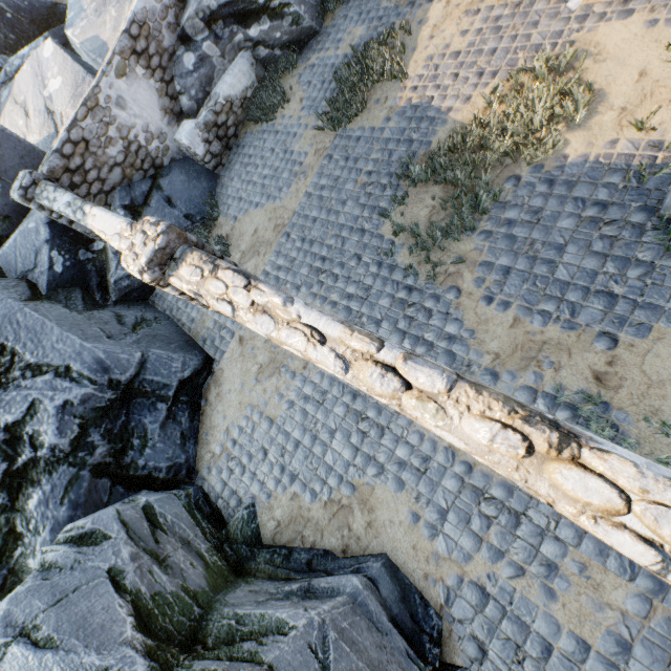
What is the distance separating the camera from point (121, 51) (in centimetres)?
768

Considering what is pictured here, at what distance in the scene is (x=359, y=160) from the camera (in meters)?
7.05

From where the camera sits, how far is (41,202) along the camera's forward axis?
702 centimetres

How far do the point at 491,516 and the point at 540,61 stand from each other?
711cm

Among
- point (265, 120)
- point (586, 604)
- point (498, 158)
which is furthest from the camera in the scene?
point (265, 120)

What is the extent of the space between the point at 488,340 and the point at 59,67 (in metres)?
13.9

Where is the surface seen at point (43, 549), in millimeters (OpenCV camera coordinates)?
(-3804, 2793, 4371)

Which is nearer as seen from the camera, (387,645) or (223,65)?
(387,645)

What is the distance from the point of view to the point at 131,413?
638 cm

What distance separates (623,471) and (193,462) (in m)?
7.04

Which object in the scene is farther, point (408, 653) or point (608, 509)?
point (408, 653)

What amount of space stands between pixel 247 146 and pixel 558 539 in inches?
413

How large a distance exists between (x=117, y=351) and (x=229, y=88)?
7.53 meters

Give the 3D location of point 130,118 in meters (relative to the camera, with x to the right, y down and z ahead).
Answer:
(-5.00, -5.28, 8.18)

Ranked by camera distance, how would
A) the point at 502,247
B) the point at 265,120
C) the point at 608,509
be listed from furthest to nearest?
the point at 265,120 → the point at 502,247 → the point at 608,509

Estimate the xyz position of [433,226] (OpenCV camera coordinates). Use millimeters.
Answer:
(1684, -1864, 5762)

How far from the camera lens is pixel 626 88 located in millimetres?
4891

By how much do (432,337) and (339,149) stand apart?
16.1 ft

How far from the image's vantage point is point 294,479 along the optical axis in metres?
5.69

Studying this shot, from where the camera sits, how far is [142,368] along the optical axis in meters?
6.41

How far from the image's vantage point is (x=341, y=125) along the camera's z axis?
24.7 ft

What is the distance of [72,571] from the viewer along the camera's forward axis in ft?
13.4

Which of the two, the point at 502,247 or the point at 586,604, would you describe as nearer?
the point at 586,604
